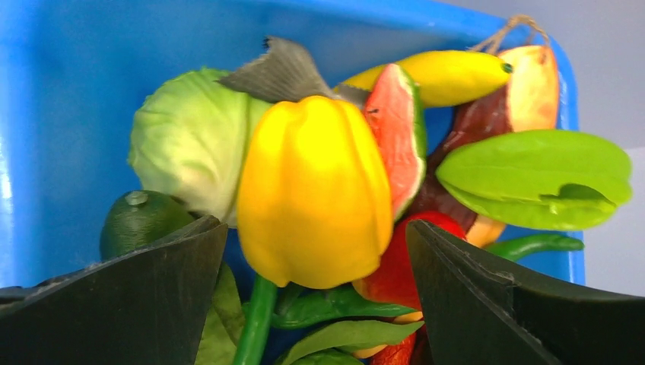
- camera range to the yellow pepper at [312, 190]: 13.9 centimeters
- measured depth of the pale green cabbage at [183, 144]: 16.3 centimeters
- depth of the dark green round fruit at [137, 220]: 14.2 centimeters
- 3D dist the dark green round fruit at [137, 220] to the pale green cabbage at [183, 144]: 4.3 centimeters
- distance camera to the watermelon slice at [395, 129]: 18.7 centimeters
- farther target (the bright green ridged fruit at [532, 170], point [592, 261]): point [592, 261]
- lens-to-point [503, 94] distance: 19.5 centimeters
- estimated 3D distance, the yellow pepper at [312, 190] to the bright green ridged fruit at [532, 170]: 11.6 centimeters
